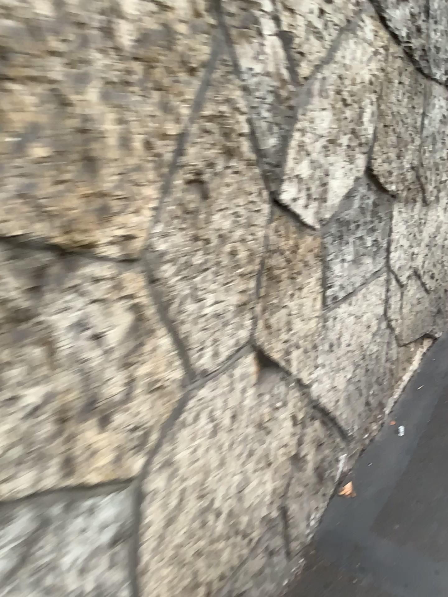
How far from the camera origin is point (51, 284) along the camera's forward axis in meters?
0.63

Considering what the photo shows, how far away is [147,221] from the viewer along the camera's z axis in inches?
29.3

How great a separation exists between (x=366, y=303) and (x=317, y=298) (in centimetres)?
36

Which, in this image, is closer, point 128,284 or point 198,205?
point 128,284

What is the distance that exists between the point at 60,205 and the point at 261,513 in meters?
0.93

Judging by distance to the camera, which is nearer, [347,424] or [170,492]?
[170,492]

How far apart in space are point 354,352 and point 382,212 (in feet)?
1.51

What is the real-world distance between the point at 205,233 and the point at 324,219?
1.59 ft

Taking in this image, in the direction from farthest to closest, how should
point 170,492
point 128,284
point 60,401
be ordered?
point 170,492, point 128,284, point 60,401

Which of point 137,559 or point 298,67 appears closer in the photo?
point 137,559

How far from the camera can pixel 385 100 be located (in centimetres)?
143

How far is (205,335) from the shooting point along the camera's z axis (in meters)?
0.93

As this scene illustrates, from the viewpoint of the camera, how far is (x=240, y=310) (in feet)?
3.30

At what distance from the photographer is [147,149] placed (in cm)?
73

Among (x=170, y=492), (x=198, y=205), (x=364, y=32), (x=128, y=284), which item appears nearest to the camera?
(x=128, y=284)

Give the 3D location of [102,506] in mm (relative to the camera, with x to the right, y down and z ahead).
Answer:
(-188, 335, 774)

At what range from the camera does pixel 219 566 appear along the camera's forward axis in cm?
109

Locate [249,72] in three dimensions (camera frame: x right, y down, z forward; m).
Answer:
(0.05, -0.40, 0.90)

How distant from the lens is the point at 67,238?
64 centimetres

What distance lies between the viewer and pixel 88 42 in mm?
622

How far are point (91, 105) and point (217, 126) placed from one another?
0.27 m

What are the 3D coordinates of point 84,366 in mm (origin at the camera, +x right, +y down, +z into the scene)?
(-198, 106, 707)

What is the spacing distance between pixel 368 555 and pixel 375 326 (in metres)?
0.70
